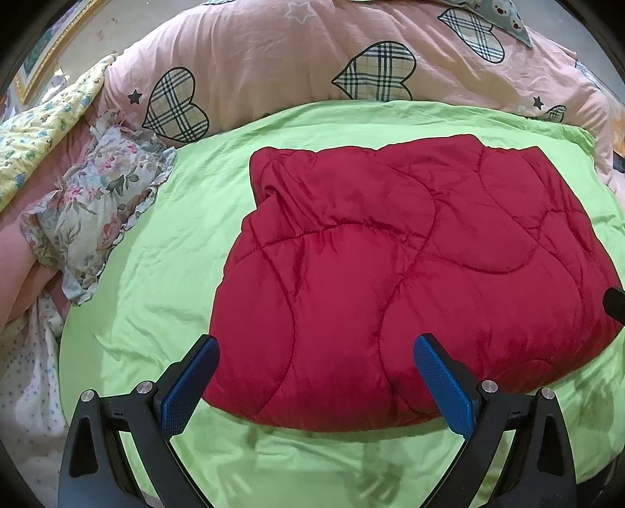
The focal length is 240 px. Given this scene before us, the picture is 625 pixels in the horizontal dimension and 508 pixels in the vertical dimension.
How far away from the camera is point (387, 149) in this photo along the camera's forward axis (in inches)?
10.90

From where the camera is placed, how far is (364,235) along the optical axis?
215 millimetres

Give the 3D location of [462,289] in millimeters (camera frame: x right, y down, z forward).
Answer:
(115, 24, 159)

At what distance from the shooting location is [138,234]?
440mm

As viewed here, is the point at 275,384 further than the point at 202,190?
No

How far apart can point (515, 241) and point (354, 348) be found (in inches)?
6.73

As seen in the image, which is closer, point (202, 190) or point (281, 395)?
point (281, 395)

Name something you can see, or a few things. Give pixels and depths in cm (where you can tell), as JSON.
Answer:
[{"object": "red quilted garment", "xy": [395, 273], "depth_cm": 18.8}, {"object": "pillow", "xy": [90, 218]}, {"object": "sheet", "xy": [164, 250], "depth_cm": 39.1}]

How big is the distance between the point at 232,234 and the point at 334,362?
0.28 m

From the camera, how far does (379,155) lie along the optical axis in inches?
10.64

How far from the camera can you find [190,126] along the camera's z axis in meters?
0.52

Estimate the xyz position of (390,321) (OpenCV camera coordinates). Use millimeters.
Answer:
(57, 46, 164)

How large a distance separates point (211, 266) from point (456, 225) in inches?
12.87

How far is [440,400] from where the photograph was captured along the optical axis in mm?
73

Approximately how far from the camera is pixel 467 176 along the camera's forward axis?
220 mm

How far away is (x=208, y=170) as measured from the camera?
472 millimetres

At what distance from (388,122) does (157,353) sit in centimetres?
59.5
